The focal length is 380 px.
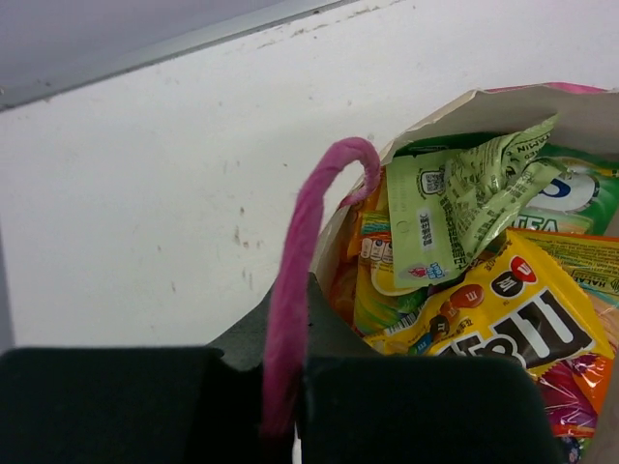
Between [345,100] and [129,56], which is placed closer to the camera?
[345,100]

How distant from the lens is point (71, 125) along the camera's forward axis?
46.8cm

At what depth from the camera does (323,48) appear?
0.429 metres

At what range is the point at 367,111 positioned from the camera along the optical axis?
1.362 feet

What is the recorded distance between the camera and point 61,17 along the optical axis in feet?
1.339

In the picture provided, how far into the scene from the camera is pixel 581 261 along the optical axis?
181 millimetres

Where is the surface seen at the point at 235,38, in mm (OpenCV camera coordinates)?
(-96, -235, 446)

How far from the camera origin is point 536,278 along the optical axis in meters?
0.166

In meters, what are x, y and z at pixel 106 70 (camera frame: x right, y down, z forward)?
(-0.262, -0.207, 0.468)

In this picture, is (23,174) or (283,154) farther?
(23,174)

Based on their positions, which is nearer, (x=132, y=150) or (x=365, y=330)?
(x=365, y=330)

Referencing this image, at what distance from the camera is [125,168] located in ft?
1.482

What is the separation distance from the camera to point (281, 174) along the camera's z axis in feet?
1.389

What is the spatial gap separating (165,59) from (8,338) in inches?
15.64

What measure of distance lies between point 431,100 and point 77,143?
0.427m

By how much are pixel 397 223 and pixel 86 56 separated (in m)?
0.477

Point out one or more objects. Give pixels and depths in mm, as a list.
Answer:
- green packet [471,182]: 184 mm
- yellow packet [513,311]: 165 mm

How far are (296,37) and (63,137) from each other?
315 mm
